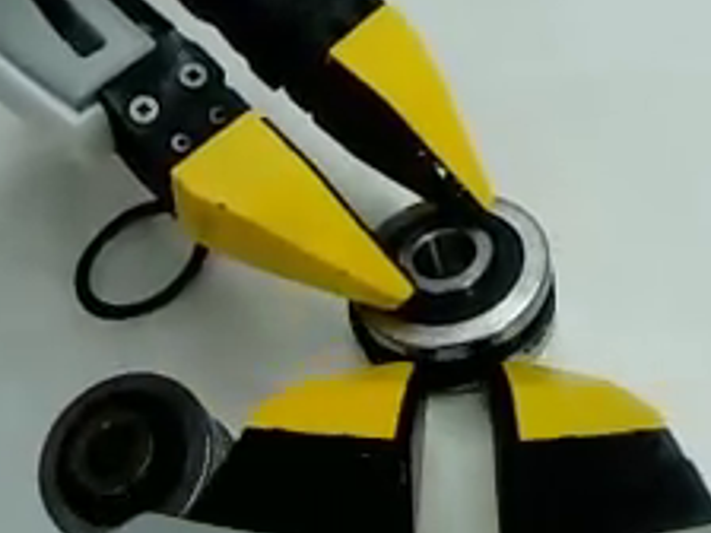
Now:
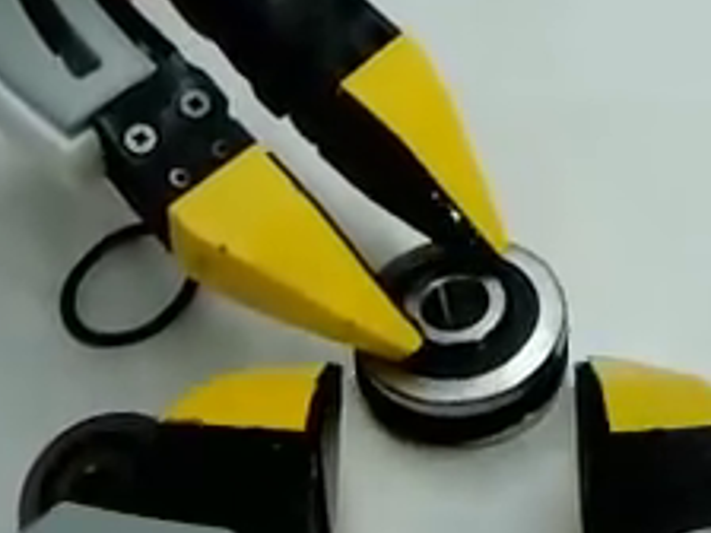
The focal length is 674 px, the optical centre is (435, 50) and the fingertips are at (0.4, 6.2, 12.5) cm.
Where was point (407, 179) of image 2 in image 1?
[396, 139]
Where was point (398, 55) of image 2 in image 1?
[384, 25]
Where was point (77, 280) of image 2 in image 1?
[91, 258]
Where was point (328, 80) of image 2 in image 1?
[317, 50]
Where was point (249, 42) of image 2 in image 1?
[242, 21]
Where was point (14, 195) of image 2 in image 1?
[29, 183]
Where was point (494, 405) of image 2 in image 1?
[480, 348]
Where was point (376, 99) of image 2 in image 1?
[364, 67]
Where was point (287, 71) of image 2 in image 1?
[279, 45]
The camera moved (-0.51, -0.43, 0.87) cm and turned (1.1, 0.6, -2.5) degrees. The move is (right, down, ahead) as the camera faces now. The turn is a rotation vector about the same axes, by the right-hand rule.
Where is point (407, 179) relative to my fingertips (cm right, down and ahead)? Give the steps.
Match in image 1: (396, 139)
Lens distortion: small
Corrected for the turn = (396, 139) rotated by (-1.1, -0.6, 2.5) degrees = (385, 150)
Parallax in y = 150 - 179 = -29 px
Pixels from centre = 150 - 50 = 100 px
Depth = (focal length · move down - pixels from centre · move ahead) / parallax = (674 · (-0.43) - 100 · 0.87) / (-29) = (-289.82 - 87) / (-29) = -376.82 / (-29) = 13.0 cm
Right of the camera = (x - centre x) · depth / focal length = (407 - 435) · 13.0 / 674 = -0.5 cm
Down from the camera = (y - centre y) · depth / focal length = (179 - 50) · 13.0 / 674 = 2.5 cm
Offset = (right, down, depth) - fingertips = (-0.5, 2.5, 13.0) - (0.4, 6.2, 12.5) = (-0.9, -3.7, 0.5) cm
Would the fingertips close on that exact spot? no
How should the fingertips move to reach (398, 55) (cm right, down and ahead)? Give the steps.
Match in image 1: (384, 25)
Lens distortion: small
Corrected for the turn = (384, 25) rotated by (-1.1, -0.6, 2.5) degrees = (378, 36)
Parallax in x = 378 - 398 = -20 px
Pixels from centre = 378 - 435 = -57 px
Depth = (focal length · move right - pixels from centre · move ahead) / parallax = (674 · (-0.51) - (-57) · 0.87) / (-20) = (-343.74 - (-49.59)) / (-20) = -294.15 / (-20) = 14.7 cm
Right of the camera = (x - centre x) · depth / focal length = (398 - 435) · 14.7 / 674 = -0.8 cm
Down from the camera = (y - centre y) · depth / focal length = (55 - 50) · 14.7 / 674 = 0.1 cm
Offset = (right, down, depth) - fingertips = (-0.8, 0.1, 14.7) - (0.4, 6.2, 12.5) = (-1.2, -6.1, 2.2) cm
Would the fingertips close on that exact spot? no
